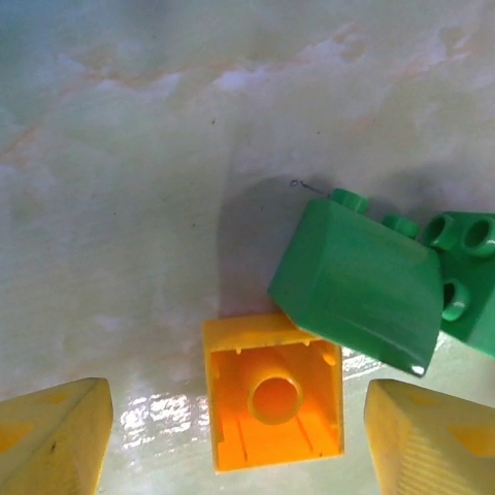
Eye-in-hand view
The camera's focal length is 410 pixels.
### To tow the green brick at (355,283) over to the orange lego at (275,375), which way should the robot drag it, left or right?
left

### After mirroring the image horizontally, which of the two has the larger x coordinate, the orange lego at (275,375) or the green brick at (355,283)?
the orange lego

